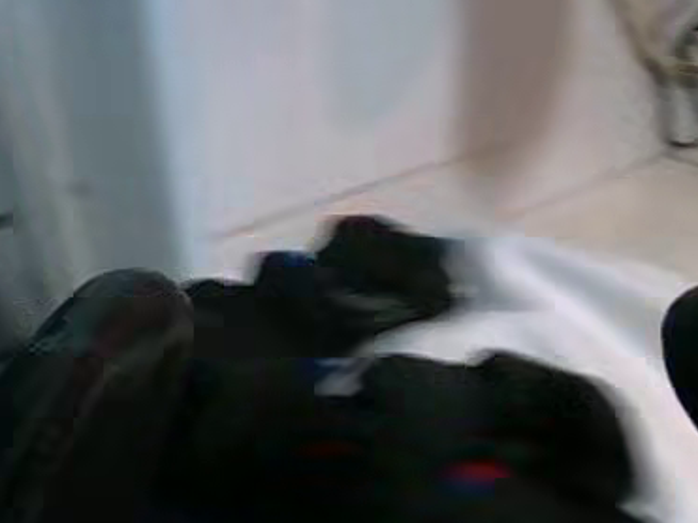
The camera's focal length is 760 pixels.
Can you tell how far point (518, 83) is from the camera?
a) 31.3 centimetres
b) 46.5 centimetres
b)
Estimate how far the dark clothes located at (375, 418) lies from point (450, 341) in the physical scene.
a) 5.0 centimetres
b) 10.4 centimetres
a)
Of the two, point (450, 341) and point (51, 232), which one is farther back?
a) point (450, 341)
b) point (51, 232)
b)
